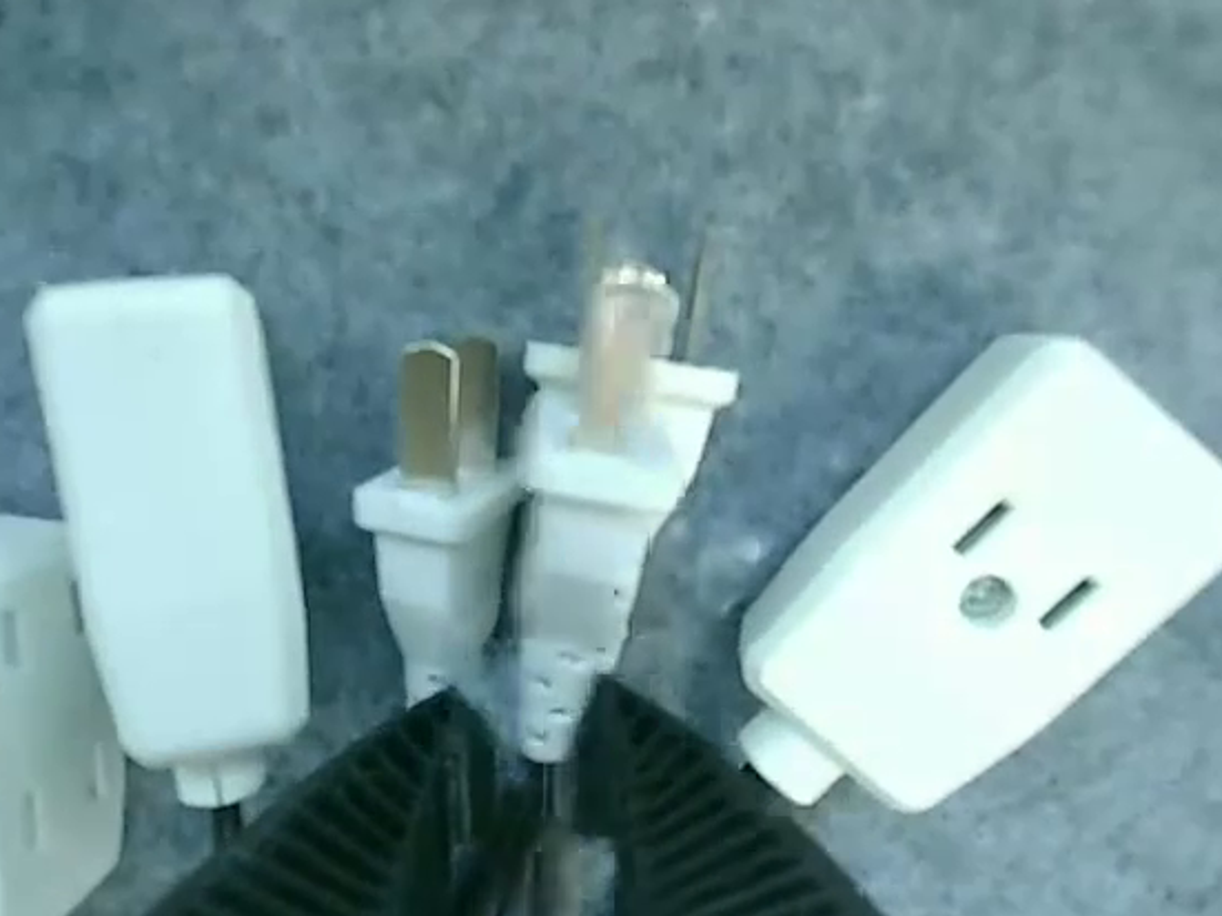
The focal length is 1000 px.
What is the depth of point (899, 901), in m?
0.130
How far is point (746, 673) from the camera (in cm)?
11.0
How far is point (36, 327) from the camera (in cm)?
9.8
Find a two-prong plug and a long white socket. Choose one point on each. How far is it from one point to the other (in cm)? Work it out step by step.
Two-prong plug: at (442, 517), depth ≈ 10.6 cm
Long white socket: at (167, 522), depth ≈ 10.1 cm
Difference across the image ≈ 2.7 cm
Depth difference = 10.6 − 10.1 = 0.5 cm
Straight-line distance = √(difference across the image² + depth difference²) = √(2.7² + 0.5²) = 2.7 cm
